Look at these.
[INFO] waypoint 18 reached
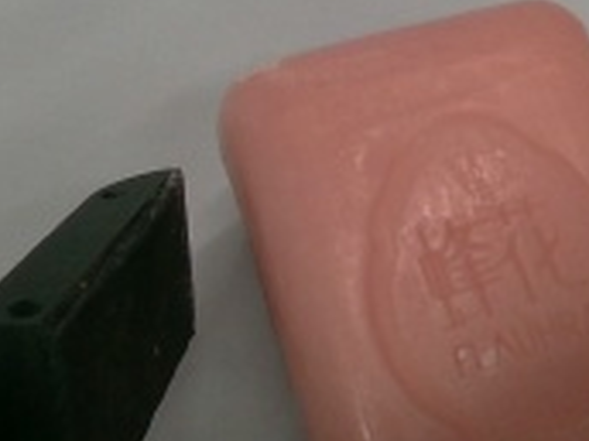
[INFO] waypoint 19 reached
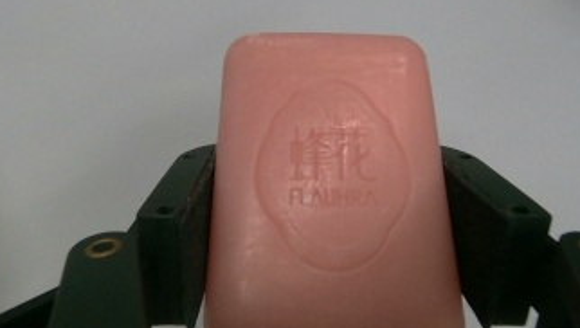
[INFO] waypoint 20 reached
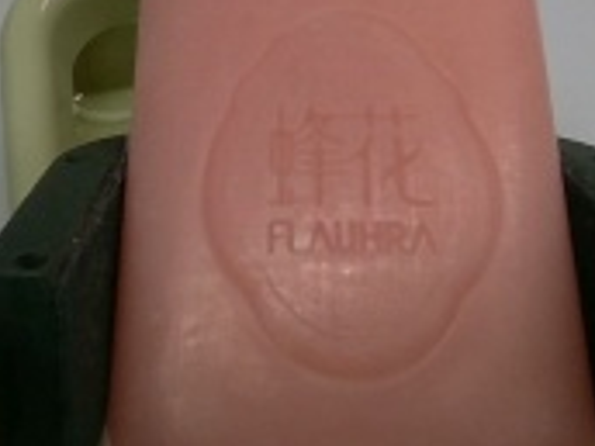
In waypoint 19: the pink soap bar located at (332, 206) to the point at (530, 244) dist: 3.5 centimeters
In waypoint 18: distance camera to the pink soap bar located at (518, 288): 8.3 centimeters
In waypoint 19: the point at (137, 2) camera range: 22.3 centimeters
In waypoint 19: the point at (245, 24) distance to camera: 22.3 centimeters
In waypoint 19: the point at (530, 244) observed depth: 6.9 centimeters
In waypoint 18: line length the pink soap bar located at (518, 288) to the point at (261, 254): 3.0 centimeters
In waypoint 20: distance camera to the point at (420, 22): 8.4 centimeters
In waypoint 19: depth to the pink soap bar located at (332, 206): 7.8 centimeters
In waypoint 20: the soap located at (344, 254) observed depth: 7.7 centimeters
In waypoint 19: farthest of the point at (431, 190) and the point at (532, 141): The point at (532, 141)
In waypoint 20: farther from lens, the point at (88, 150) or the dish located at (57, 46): The dish located at (57, 46)
